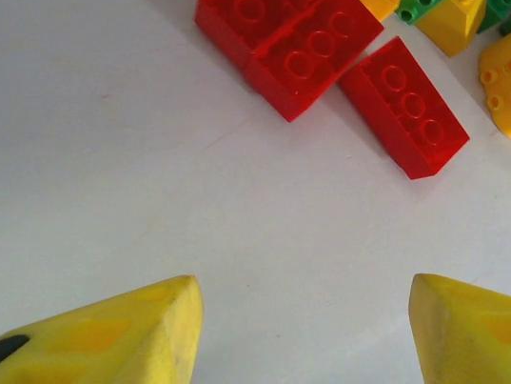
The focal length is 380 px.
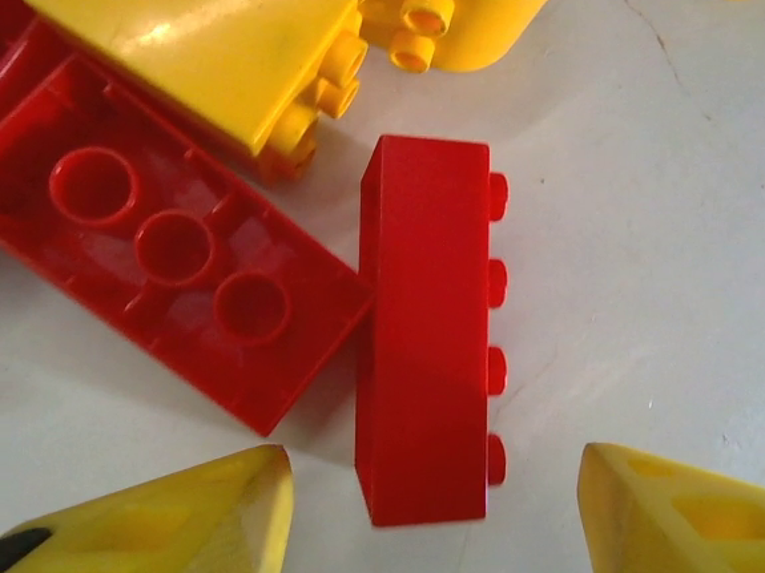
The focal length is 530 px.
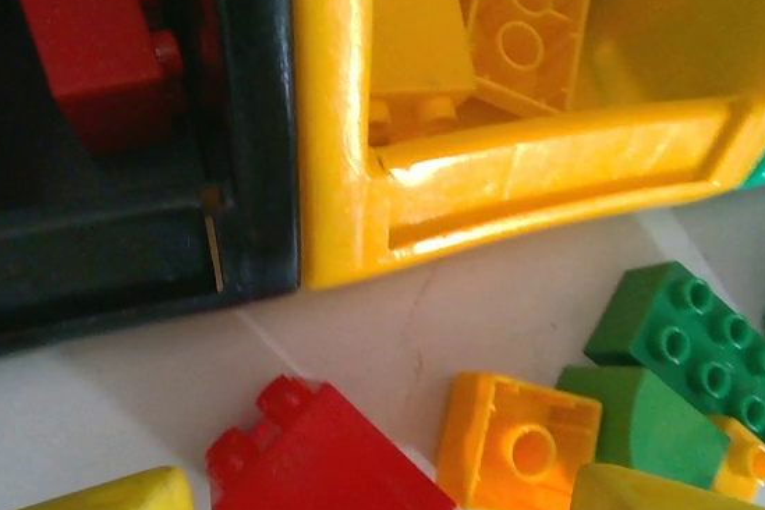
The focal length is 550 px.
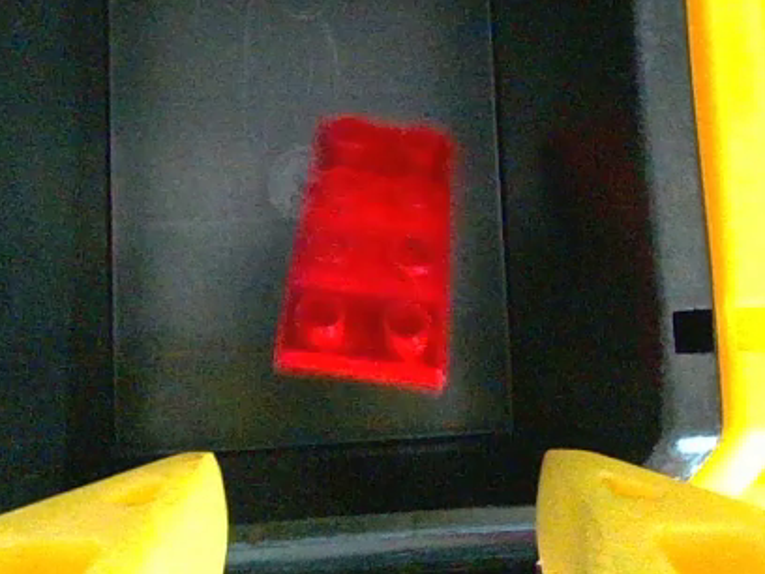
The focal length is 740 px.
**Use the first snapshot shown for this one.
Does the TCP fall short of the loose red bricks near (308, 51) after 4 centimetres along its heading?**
yes

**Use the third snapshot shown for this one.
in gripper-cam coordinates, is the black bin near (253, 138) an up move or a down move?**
up

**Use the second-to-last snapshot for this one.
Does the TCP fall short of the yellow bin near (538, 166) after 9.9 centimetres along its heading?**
no

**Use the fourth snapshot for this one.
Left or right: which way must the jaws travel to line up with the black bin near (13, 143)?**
left

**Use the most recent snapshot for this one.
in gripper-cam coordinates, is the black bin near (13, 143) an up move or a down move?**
up

